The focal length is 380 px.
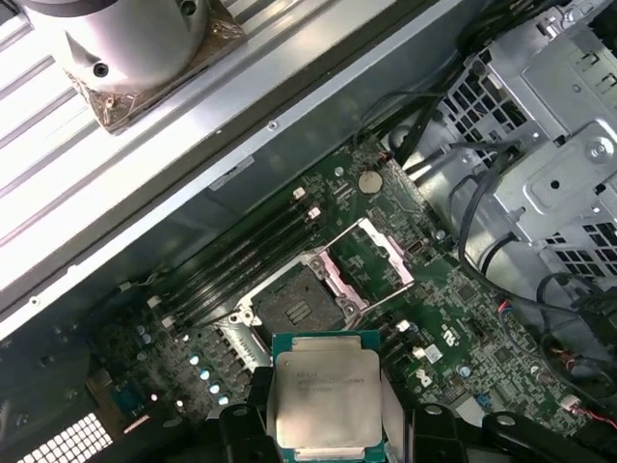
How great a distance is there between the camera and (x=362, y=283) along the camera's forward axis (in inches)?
12.65

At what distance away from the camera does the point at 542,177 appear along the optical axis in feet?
0.80

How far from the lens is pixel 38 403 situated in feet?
0.74

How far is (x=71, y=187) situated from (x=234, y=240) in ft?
0.56

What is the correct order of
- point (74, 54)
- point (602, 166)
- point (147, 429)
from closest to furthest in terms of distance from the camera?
point (147, 429)
point (602, 166)
point (74, 54)

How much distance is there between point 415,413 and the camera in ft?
0.36

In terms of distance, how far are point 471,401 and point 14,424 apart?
30.9cm

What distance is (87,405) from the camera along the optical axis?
280mm

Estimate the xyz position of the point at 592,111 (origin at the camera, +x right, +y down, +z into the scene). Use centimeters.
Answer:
(18.6, -8.1, 24.5)

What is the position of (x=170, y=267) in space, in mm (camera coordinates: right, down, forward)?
(-115, 27, 322)

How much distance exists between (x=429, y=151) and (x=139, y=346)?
305mm

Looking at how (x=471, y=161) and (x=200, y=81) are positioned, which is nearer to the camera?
(x=471, y=161)

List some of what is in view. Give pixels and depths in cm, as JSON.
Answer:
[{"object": "cpu", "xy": [327, 397], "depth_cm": 15.4}]

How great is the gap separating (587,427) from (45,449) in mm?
395

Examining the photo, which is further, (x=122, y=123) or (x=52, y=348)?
(x=122, y=123)

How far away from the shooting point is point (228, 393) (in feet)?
1.03

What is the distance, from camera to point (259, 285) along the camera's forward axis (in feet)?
1.06

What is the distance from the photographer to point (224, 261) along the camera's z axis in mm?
323
